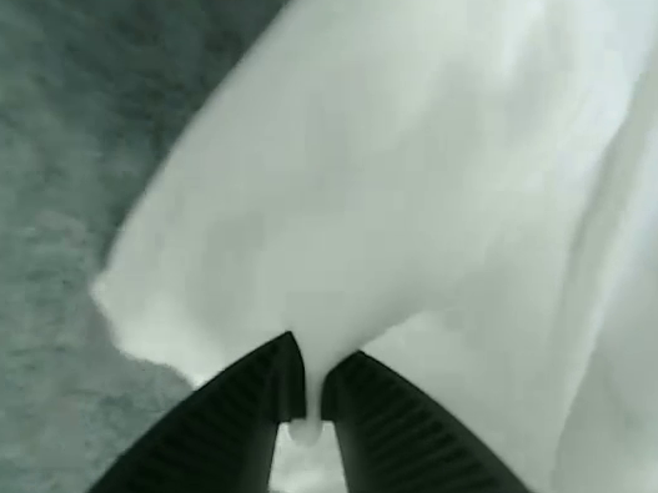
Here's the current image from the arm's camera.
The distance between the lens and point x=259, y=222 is 6.0 inches.
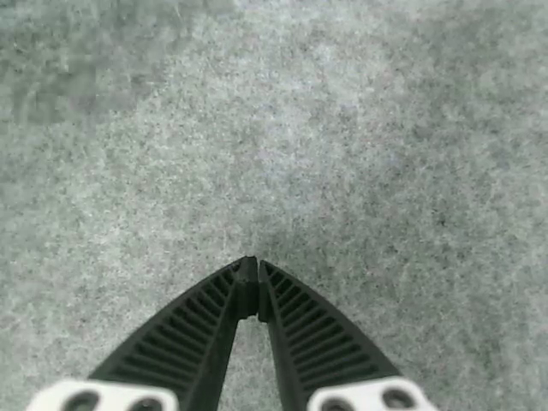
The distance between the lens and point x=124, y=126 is 5.6 inches.
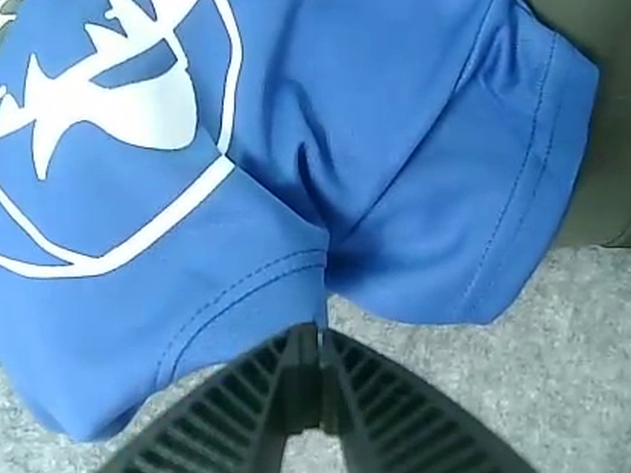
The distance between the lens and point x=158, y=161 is 7.9 inches.
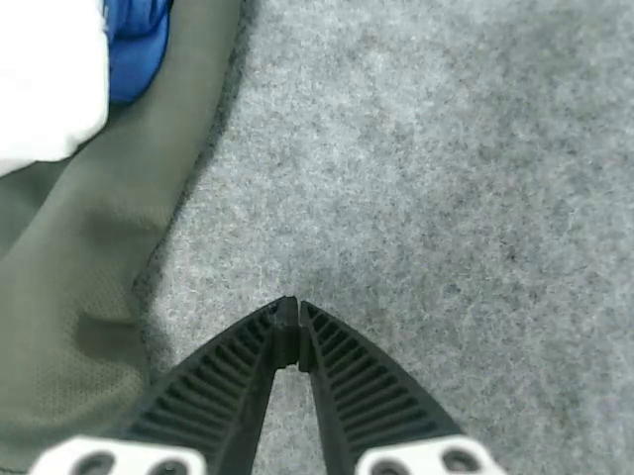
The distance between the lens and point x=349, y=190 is 5.4 inches.
